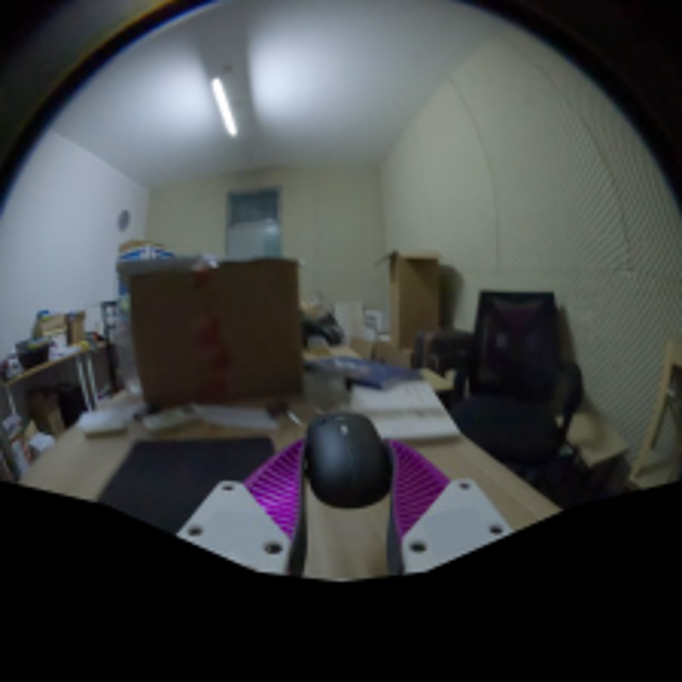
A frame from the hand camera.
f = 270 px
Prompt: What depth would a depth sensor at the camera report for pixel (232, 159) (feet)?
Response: Somewhere near 9.7 ft.

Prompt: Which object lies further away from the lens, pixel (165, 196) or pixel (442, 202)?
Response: Pixel (165, 196) is farther.

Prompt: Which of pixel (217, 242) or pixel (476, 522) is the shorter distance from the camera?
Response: Going with pixel (476, 522).

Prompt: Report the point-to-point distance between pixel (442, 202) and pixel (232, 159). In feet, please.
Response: My estimate is 9.8 ft.

